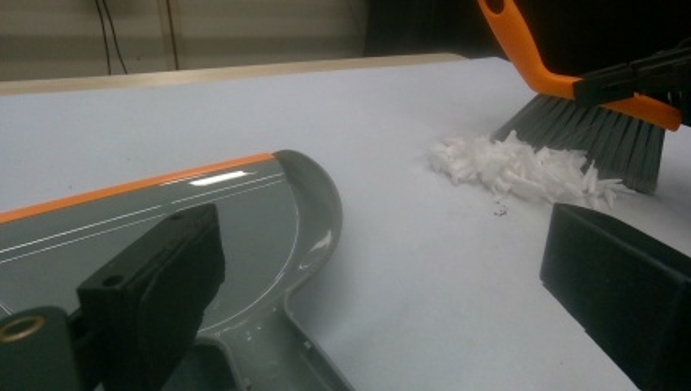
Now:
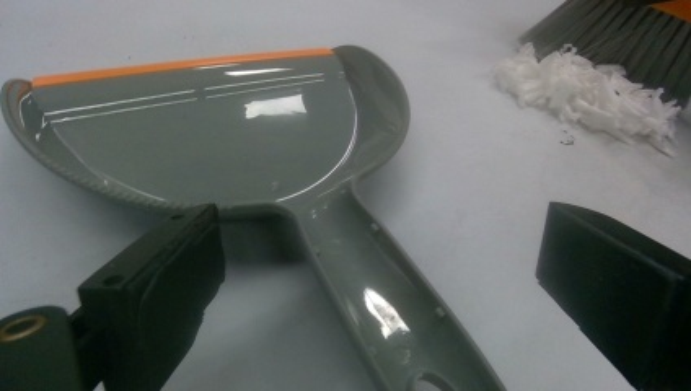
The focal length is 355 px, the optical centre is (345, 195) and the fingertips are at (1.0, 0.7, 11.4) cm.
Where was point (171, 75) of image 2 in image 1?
[127, 197]
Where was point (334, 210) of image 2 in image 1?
[269, 330]
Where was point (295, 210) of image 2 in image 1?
[225, 339]
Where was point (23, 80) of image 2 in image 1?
out of view
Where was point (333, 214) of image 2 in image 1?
[268, 333]
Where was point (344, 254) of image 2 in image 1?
[282, 377]
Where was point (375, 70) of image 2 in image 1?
[311, 170]
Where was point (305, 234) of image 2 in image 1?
[234, 366]
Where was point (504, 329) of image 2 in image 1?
out of view
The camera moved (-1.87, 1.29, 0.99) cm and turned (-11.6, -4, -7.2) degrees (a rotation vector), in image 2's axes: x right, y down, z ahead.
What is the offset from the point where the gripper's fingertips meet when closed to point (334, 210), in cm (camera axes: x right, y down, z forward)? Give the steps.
In image 1: (269, 330)
Lens distortion: small
Corrected for the turn = (269, 330) rotated by (11.6, 4, 7.2) degrees = (287, 243)
Shift in x = 287 − 334 = -47 px
Pixels from centre = 287 − 345 = -58 px
Depth = (focal length × move right − pixels from centre × move ahead) / shift = (355 × (-1.87) − (-58) × 0.99) / (-47) = (-663.85 − (-57.42)) / (-47) = -606.43 / (-47) = 12.9 cm
Right of the camera = (x − centre x) × depth / focal length = (334 − 345) × 12.9 / 355 = -0.4 cm
Down from the camera = (y − centre y) × depth / focal length = (210 − 195) × 12.9 / 355 = 0.5 cm
Offset = (right, down, depth) − fingertips = (-0.4, 0.5, 12.9) − (1.0, 0.7, 11.4) = (-1.4, -0.2, 1.5) cm
Between the fingers? no
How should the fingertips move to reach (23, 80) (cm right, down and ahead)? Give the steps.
In image 1: out of view, so can't triangulate
Depth ≈ 17.8 cm
Right of the camera ≈ -16.3 cm
Down from the camera ≈ -5.8 cm
Offset = (right, down, depth) − fingertips = (-16.3, -5.8, 17.8) − (1.0, 0.7, 11.4) = (-17.3, -6.5, 6.4) cm
Between the fingers? no
